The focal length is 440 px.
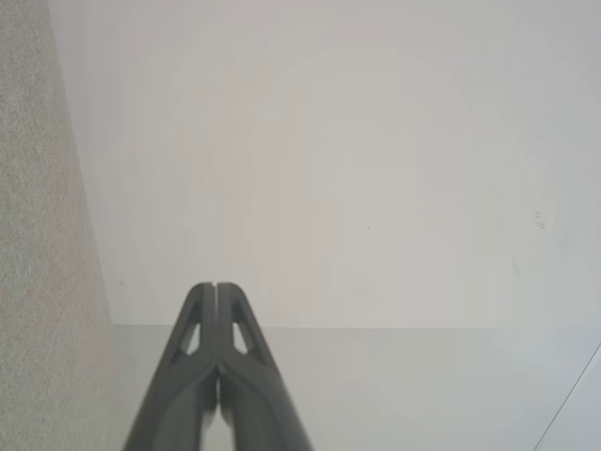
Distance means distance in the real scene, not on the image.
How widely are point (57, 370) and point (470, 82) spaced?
459mm

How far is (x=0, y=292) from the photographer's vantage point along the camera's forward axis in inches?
8.61

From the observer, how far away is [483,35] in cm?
45.0

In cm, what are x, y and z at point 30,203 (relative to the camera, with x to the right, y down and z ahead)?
(-17.3, -1.4, 25.8)

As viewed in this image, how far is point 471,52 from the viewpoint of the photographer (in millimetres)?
456

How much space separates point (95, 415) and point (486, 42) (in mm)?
521

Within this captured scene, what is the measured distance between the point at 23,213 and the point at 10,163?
0.108ft

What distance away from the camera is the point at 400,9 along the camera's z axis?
426mm

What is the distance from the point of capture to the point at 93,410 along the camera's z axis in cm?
38.7

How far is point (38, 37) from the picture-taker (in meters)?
0.29

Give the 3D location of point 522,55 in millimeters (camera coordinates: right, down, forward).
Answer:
(212, -166, 466)

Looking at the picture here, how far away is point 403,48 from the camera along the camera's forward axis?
0.44 meters

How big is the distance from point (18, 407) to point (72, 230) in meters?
0.15

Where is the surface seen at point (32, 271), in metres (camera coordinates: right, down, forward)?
(-0.171, 0.030, 0.258)

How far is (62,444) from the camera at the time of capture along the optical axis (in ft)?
1.00

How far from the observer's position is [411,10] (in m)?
0.43
